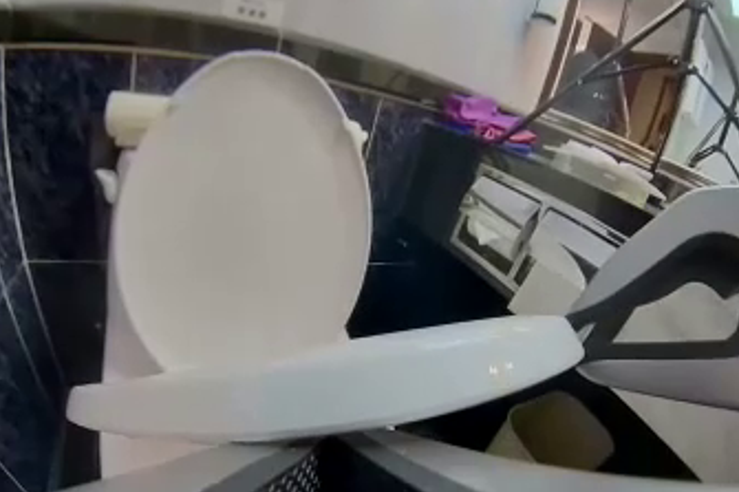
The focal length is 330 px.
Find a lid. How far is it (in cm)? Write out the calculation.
Pixel: (241, 221)
Opposite edges: (115, 209), (369, 209)
Apparent span = 369 - 115 = 254 px
Actual span: about 34.1 cm
Distance from the camera = focal length * actual span / apparent span = 330 * 34.1 / 254 = 44.3 cm
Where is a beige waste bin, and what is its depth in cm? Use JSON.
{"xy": [550, 429], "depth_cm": 71.9}
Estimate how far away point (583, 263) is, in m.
0.404
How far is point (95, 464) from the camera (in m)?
0.625
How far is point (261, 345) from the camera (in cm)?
49.6
